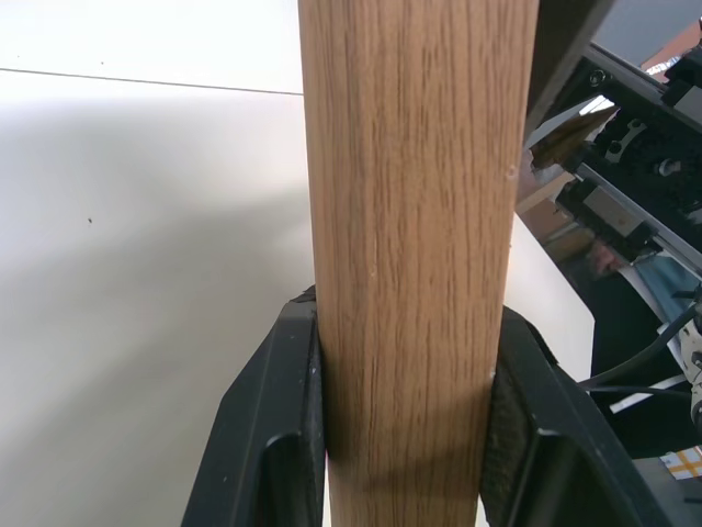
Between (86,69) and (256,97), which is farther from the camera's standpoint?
(256,97)

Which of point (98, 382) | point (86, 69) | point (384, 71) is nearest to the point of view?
point (384, 71)

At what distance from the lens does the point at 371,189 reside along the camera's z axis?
0.06 metres

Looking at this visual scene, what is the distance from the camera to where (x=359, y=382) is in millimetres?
67

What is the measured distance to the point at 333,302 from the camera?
0.07 m

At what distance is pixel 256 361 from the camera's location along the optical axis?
0.07 m

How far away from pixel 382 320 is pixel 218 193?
18.8 cm

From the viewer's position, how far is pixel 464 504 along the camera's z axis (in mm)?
77

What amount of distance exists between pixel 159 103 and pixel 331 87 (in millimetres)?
212

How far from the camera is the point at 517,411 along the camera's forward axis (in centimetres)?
6.2

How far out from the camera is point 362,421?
0.226 feet

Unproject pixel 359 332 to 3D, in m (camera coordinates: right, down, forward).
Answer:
(0.001, 0.010, 0.065)

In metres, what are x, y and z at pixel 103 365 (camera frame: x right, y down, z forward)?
(-0.087, 0.035, 0.151)

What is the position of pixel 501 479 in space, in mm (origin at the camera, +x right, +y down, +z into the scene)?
(23, 33, 66)

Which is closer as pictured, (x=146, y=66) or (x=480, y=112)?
(x=480, y=112)

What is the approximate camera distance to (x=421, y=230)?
6.2 centimetres

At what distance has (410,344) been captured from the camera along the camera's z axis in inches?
2.57

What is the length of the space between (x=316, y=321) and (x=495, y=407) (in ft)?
0.11

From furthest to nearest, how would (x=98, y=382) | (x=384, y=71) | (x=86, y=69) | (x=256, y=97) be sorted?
1. (x=256, y=97)
2. (x=86, y=69)
3. (x=98, y=382)
4. (x=384, y=71)

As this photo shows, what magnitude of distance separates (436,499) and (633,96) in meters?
0.12

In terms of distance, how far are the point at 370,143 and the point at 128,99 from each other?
0.21 m

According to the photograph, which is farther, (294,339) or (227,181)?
(227,181)
